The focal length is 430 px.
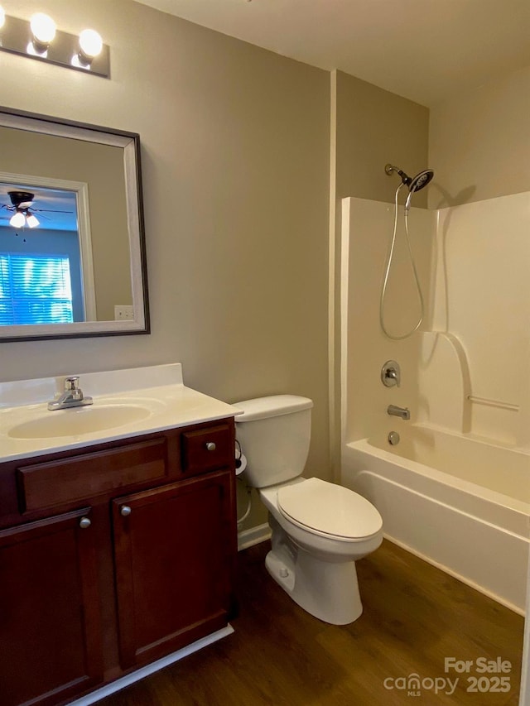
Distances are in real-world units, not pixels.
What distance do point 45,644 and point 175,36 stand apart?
2.18 meters

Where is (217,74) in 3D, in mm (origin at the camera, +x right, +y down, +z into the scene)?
(-205, -1199, 1859)

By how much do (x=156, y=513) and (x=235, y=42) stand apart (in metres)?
1.95

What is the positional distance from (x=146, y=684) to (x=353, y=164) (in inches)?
95.5

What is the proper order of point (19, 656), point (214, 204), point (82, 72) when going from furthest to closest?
point (214, 204) > point (82, 72) > point (19, 656)

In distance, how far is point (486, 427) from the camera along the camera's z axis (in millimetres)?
2441

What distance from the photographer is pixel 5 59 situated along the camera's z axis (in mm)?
1437

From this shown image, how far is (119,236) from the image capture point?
169cm

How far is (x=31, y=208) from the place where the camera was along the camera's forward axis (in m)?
1.53

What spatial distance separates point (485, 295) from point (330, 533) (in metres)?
1.63

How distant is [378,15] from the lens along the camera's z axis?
1.75m

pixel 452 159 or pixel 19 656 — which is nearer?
pixel 19 656

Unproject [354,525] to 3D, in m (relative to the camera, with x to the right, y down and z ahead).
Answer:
(0.33, 0.64, 1.60)

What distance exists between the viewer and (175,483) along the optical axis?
4.61ft

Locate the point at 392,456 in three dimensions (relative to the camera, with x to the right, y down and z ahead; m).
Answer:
(0.66, 0.53, 2.22)

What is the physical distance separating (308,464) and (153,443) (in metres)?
1.22

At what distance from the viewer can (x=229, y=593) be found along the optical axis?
159 centimetres

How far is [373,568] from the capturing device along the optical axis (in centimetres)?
203

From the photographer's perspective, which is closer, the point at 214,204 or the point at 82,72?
the point at 82,72

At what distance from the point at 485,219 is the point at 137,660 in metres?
2.57

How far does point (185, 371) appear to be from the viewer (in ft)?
6.24

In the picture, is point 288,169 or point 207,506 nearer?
point 207,506

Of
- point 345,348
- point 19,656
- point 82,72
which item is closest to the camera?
point 19,656
